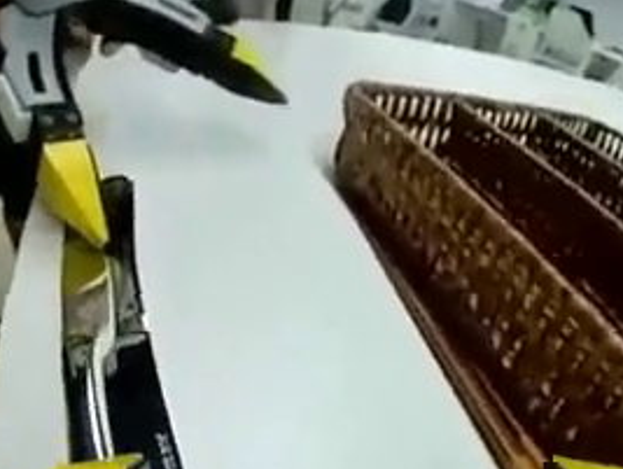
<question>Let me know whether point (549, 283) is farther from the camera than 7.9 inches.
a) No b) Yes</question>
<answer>a</answer>
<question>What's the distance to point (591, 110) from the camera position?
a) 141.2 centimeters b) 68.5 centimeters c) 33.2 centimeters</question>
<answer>b</answer>
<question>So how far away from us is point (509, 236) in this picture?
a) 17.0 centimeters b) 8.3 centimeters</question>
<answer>a</answer>
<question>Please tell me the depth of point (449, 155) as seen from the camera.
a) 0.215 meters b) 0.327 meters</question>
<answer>b</answer>
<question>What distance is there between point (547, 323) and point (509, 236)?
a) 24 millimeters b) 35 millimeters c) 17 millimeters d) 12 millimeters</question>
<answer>b</answer>
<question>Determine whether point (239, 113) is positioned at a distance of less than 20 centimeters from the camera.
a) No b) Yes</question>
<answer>a</answer>
